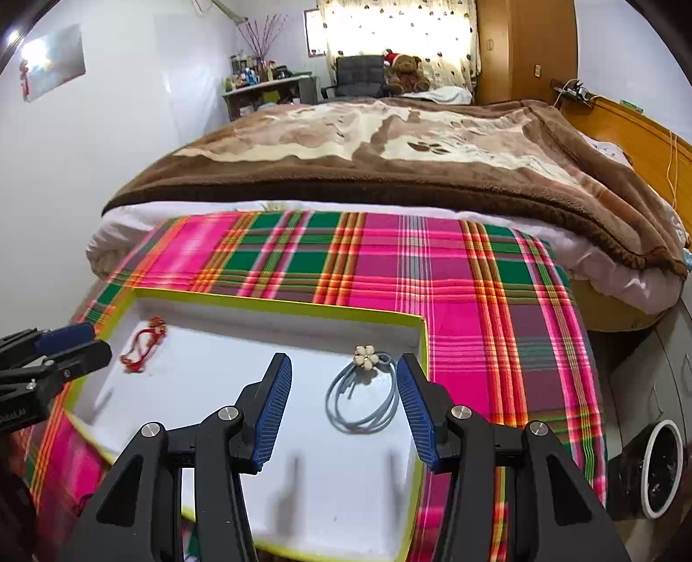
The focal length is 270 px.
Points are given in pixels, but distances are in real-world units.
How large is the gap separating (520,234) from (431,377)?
21.8 centimetres

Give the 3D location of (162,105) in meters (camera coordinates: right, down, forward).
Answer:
(-1.217, -1.200, 1.229)

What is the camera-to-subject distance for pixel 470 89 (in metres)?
1.733

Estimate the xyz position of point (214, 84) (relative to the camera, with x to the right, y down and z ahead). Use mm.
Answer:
(-1094, -1673, 1645)

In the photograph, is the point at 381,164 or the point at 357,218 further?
the point at 381,164

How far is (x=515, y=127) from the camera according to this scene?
101.8 cm

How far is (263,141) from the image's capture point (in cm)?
78.3

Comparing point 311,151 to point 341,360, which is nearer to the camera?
point 341,360

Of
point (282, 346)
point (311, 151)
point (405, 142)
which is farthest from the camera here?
point (405, 142)

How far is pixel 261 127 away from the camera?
96.0 centimetres

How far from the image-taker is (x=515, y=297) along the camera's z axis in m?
0.213

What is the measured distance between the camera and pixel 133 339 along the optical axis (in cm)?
20.7

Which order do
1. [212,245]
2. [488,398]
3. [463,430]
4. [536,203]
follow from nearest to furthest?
[463,430] < [488,398] < [212,245] < [536,203]

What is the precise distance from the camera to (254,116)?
116.0 cm

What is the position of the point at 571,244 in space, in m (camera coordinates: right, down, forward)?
(0.398, -0.070, 0.354)

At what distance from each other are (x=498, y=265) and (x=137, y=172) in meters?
1.839

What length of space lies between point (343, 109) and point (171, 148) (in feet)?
3.976

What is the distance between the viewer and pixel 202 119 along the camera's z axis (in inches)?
65.04

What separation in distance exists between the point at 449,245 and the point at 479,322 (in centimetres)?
9.7

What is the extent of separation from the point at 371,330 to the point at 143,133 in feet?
6.154

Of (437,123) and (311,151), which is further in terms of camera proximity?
(437,123)

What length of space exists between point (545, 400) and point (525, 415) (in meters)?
0.022

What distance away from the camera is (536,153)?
2.476 feet
